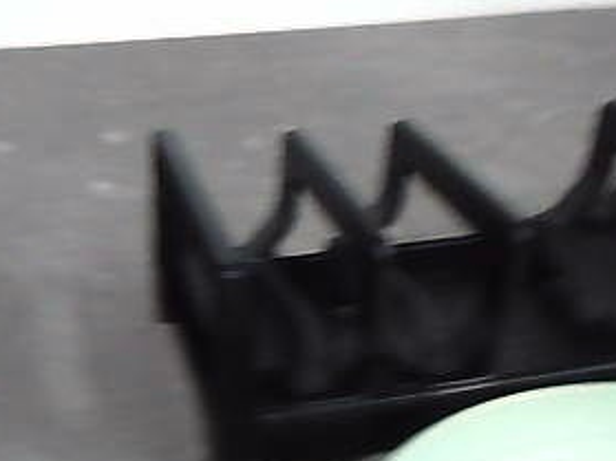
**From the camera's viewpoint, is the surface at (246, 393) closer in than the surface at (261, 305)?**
yes

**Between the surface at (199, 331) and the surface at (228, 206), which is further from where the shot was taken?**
the surface at (228, 206)

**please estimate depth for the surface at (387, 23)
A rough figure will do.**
approx. 84 cm

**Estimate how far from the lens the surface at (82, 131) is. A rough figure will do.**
approx. 60 cm

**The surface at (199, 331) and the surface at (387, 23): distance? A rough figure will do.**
approx. 54 cm

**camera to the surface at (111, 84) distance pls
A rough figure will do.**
approx. 67 cm

